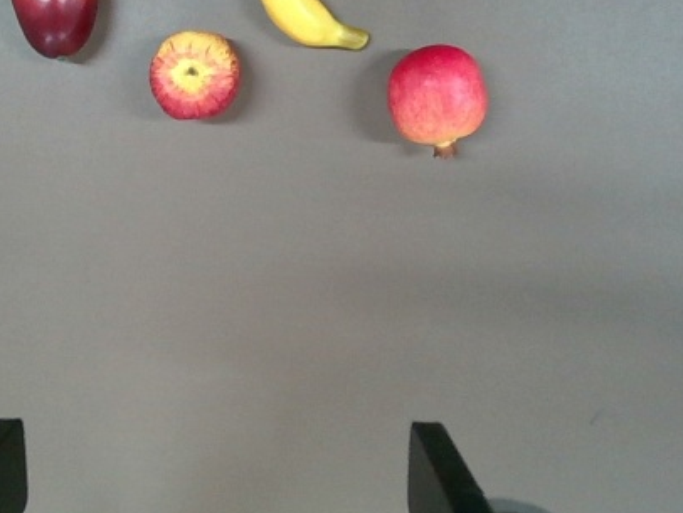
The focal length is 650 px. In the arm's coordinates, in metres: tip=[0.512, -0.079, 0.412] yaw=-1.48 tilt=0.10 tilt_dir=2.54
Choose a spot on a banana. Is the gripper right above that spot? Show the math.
Banana: at (295, 9)
Where the gripper would land: (275, 201)
Error right in the picture ~ 0.019 m
Error up in the picture ~ 0.159 m
Picture right, in the arm's axes = (cos(yaw), sin(yaw)) = (cos(-1.48), sin(-1.48)) = (0.091, -0.996)
Picture up, in the arm's axes = (-sin(yaw), cos(yaw)) = (0.996, 0.091)
Move = error right * picture right + error up * picture up = 0.019 * (0.091, -0.996) + 0.159 * (0.996, 0.091) = (0.160, -0.004) m
New position = tip + move = (0.512, -0.079) + (0.160, -0.004) = (0.672, -0.083) m
Distance to move = sqrt(0.160**2 + (-0.004)**2) = 0.160 m
Lined up (within 0.02 m)? 0.160 >= 0.02, so no
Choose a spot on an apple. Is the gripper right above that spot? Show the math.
Apple: at (194, 74)
Where the gripper would land: (275, 201)
Error right in the picture ~ -0.057 m
Error up in the picture ~ 0.109 m
Picture right, in the arm's axes = (cos(yaw), sin(yaw)) = (cos(-1.48), sin(-1.48)) = (0.091, -0.996)
Picture up, in the arm's axes = (-sin(yaw), cos(yaw)) = (0.996, 0.091)
Move = error right * picture right + error up * picture up = -0.057 * (0.091, -0.996) + 0.109 * (0.996, 0.091) = (0.103, 0.067) m
New position = tip + move = (0.512, -0.079) + (0.103, 0.067) = (0.615, -0.012) m
Distance to move = sqrt(0.103**2 + 0.067**2) = 0.123 m
Lined up (within 0.02 m)? 0.123 >= 0.02, so no
